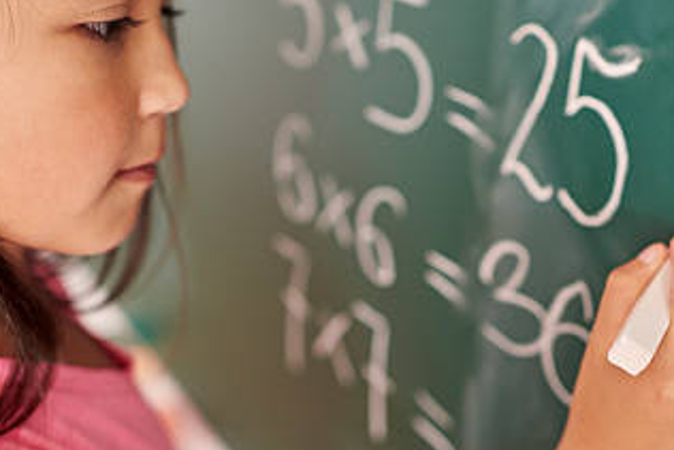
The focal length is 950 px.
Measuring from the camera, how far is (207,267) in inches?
47.3

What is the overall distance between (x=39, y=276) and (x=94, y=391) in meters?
0.14

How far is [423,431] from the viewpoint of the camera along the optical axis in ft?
2.64

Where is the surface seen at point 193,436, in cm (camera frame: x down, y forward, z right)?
(29, 135, -20)

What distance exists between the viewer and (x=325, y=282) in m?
0.92

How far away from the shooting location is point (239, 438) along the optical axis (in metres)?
1.24

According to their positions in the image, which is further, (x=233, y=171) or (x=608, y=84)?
(x=233, y=171)

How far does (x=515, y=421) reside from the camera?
69 cm

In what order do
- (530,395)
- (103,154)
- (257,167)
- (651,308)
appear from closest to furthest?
(651,308)
(103,154)
(530,395)
(257,167)

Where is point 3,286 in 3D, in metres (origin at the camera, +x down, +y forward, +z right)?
(0.04, 0.58, -0.20)

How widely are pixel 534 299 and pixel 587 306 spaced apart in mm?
52

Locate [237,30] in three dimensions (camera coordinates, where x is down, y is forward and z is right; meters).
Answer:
(-0.21, 1.01, -0.11)

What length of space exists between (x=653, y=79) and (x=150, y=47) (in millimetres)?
283

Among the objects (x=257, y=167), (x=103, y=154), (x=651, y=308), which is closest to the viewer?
(x=651, y=308)

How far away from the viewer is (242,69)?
3.34 ft

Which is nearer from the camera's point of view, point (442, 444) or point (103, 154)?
point (103, 154)

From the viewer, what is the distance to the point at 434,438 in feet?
2.59

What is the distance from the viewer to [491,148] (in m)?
0.66

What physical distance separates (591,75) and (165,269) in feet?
3.19

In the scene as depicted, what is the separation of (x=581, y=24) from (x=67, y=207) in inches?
12.5

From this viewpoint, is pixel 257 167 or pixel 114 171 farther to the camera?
pixel 257 167

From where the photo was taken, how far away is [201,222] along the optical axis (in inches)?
46.8

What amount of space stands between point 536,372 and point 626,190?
162 mm
